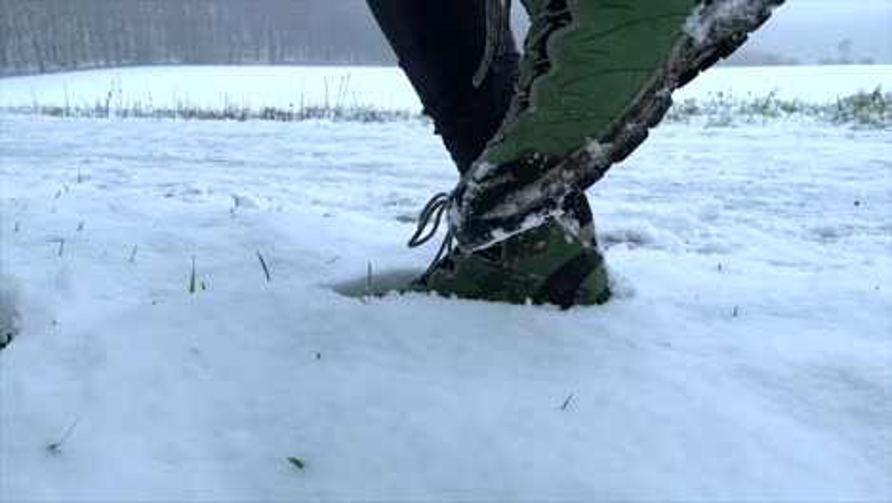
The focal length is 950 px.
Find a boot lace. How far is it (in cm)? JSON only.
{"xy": [435, 223], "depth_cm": 128.3}
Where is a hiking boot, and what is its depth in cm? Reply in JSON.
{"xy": [528, 265], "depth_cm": 123.7}
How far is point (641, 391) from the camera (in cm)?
102.5
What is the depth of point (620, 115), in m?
1.12
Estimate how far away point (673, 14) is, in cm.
109.7
